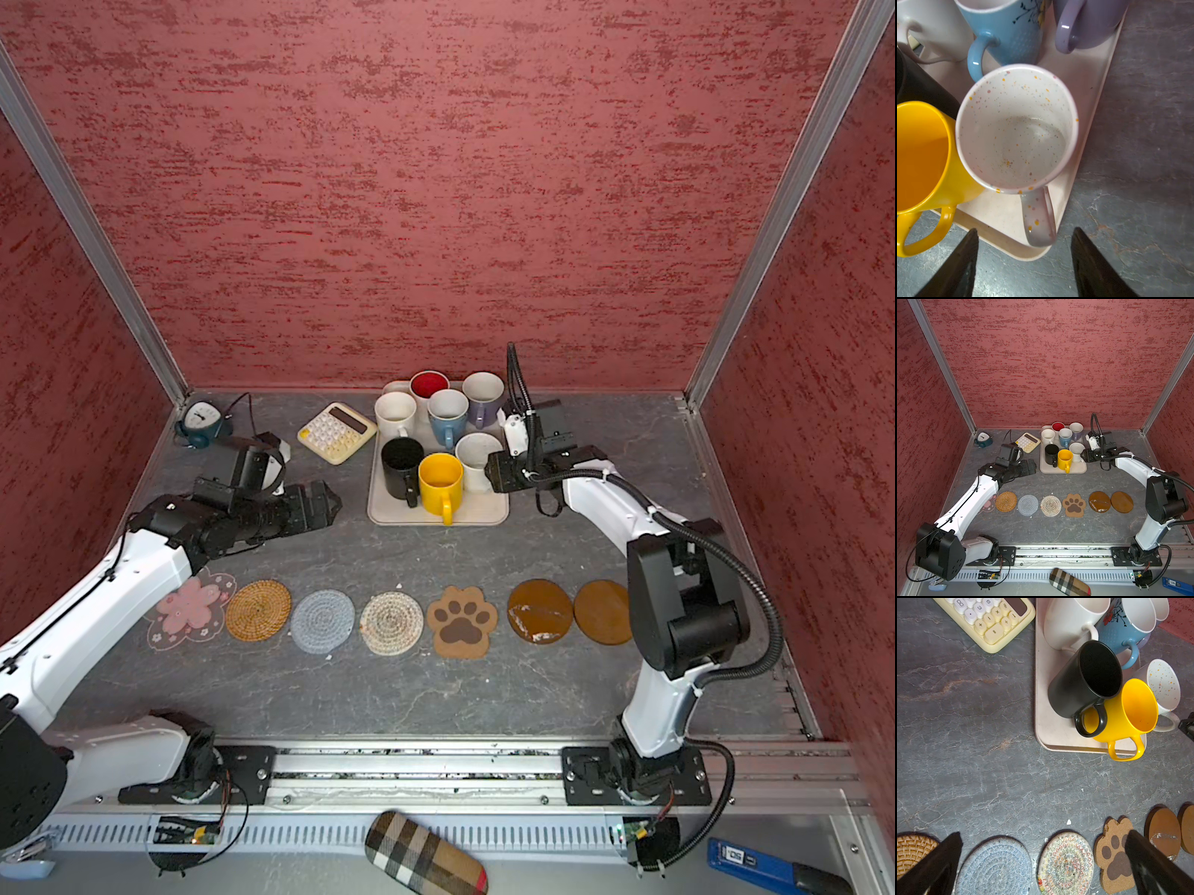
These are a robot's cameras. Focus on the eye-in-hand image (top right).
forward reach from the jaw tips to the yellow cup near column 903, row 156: 7.8 cm.
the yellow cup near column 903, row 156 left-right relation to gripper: Left.
